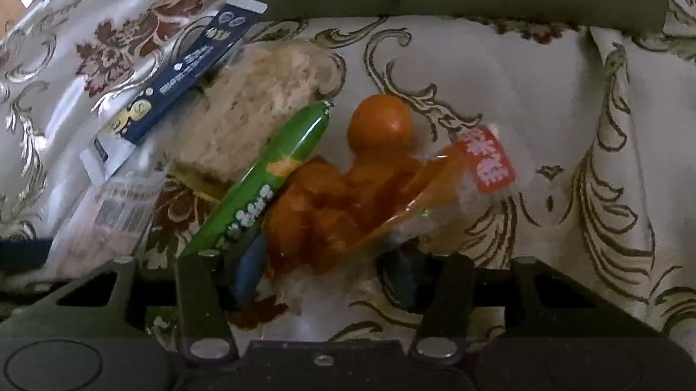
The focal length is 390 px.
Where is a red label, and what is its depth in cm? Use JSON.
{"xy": [490, 166], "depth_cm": 12.0}
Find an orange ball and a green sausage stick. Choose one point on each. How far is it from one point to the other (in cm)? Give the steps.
Orange ball: pixel (381, 125), depth ≈ 18.0 cm
Green sausage stick: pixel (293, 143), depth ≈ 18.2 cm
Offset in the image plane ≈ 4.2 cm
Depth offset = 18.2 - 18.0 = 0.2 cm
Distance = √(offset in the image plane² + depth offset²) = √(4.2² + 0.2²) = 4.2 cm
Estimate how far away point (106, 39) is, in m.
0.38
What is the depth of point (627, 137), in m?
0.12
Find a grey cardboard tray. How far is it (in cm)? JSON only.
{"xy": [625, 6], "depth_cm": 15.8}
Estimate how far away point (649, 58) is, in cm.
15.1
